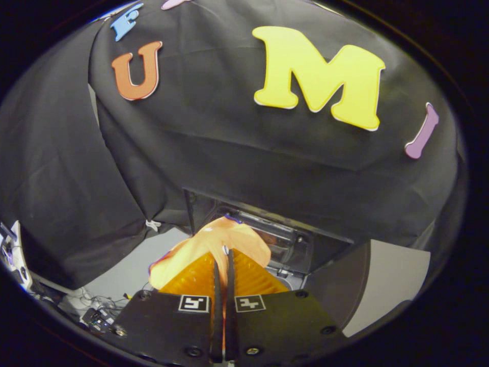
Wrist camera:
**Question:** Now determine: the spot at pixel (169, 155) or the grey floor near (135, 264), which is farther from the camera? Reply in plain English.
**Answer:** Of the spot at pixel (169, 155) and the grey floor near (135, 264), the more remote from the camera is the grey floor near (135, 264).

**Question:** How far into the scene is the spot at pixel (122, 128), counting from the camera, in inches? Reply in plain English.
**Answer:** Along the camera's viewing axis, the spot at pixel (122, 128) is 23.0 in out.

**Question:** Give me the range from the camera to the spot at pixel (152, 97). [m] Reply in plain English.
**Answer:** The depth of the spot at pixel (152, 97) is 0.457 m.

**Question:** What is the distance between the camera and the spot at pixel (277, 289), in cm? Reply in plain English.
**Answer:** The spot at pixel (277, 289) is at a depth of 7.7 cm.

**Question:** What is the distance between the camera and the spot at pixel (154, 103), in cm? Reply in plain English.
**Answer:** The estimated depth of the spot at pixel (154, 103) from the camera is 47.6 cm.

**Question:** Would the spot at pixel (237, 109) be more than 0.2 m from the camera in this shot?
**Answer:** yep

